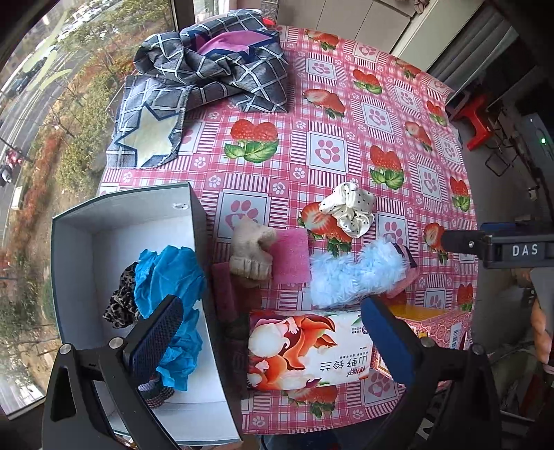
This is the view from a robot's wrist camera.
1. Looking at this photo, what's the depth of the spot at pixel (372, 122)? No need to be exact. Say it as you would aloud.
Three hundred fifty-three millimetres
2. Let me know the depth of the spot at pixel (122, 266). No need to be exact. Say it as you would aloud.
Two hundred fifty-one millimetres
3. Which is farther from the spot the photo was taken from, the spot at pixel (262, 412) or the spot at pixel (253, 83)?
The spot at pixel (253, 83)
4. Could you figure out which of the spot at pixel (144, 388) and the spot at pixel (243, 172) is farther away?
The spot at pixel (243, 172)
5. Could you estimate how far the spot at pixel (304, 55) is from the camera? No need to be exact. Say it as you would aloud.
Three hundred seventy-three millimetres
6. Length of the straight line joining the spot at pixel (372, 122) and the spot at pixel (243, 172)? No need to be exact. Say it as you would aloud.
Two hundred eighty-six millimetres
